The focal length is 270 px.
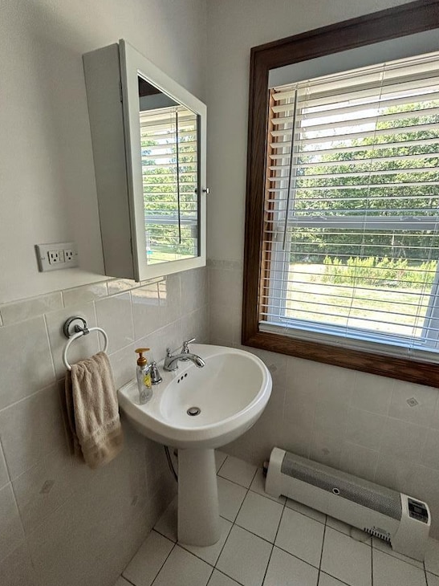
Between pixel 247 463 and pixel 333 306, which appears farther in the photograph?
pixel 247 463

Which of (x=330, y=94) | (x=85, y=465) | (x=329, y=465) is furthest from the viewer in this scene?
(x=329, y=465)

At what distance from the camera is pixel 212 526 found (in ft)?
3.89

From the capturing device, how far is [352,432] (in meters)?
1.32

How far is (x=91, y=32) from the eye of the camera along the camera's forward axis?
0.78 meters

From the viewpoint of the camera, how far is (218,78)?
1.28 metres

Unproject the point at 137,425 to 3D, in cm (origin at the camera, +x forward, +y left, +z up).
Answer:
(91, 29, -46)

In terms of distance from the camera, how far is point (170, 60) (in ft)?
3.55

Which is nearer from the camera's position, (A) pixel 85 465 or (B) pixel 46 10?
(B) pixel 46 10

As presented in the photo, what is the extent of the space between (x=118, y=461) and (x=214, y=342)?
0.77m

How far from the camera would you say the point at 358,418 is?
130 centimetres

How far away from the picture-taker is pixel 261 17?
1.16 m

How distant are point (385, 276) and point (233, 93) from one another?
108cm

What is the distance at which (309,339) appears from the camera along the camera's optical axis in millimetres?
1344

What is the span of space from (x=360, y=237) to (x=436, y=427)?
0.90 meters

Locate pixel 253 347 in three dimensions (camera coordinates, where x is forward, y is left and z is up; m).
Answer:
(1.47, -0.19, -0.30)

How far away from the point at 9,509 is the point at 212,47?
1879mm

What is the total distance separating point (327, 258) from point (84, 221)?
1.01 m

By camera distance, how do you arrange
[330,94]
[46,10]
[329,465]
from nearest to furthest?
[46,10]
[330,94]
[329,465]

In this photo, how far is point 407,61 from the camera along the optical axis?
3.25ft

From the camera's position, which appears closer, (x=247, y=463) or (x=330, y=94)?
(x=330, y=94)

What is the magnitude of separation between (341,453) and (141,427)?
3.61 ft

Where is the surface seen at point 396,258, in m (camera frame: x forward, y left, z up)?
(1.13, -0.75, 0.14)
